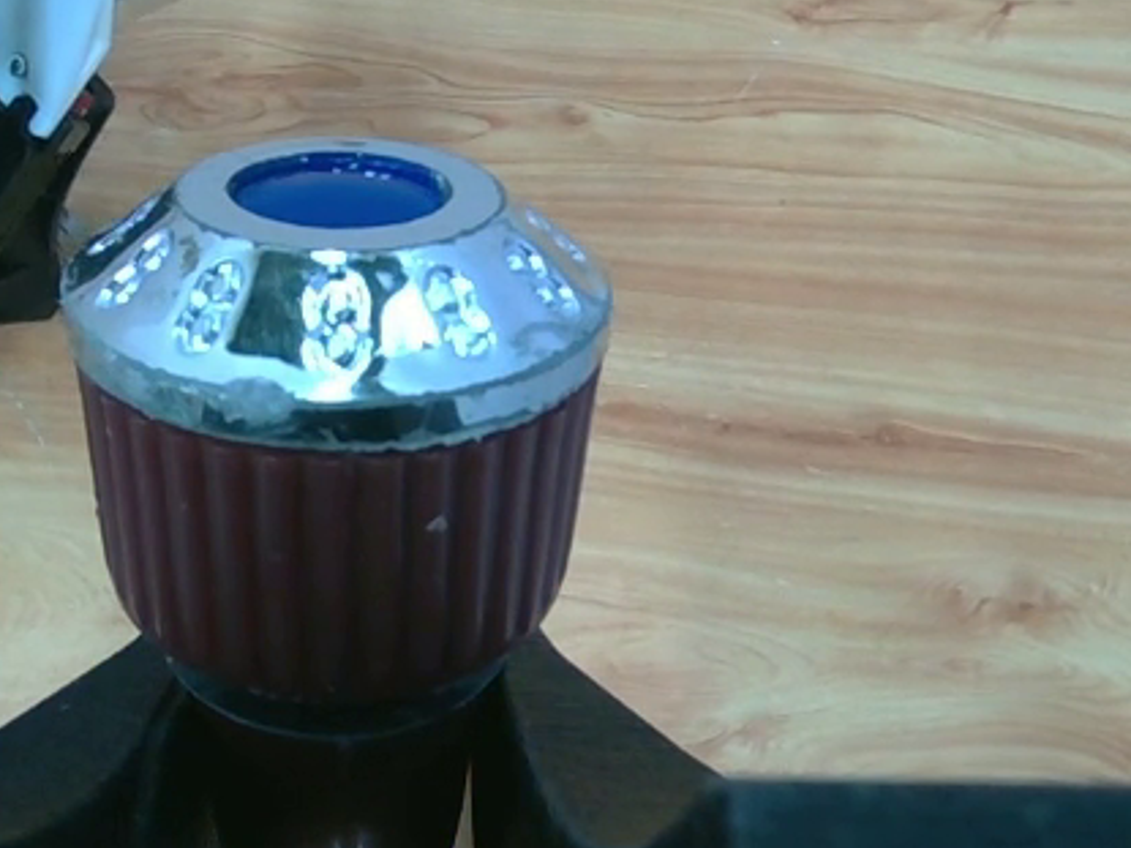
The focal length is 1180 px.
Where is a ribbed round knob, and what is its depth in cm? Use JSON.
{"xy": [342, 314], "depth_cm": 7.2}
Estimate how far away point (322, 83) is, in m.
0.44
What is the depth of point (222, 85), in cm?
44.1
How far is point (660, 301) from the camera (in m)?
0.42
